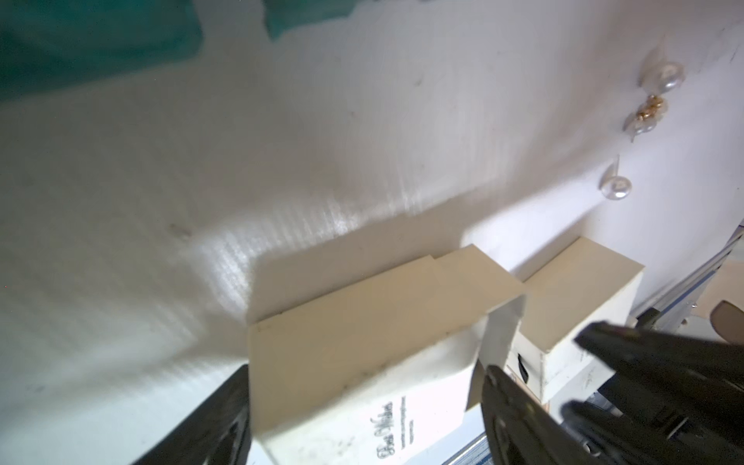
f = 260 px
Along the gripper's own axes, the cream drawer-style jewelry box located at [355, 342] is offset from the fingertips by 0.5 centimeters left, 1.7 centimeters up and 0.0 centimeters back.
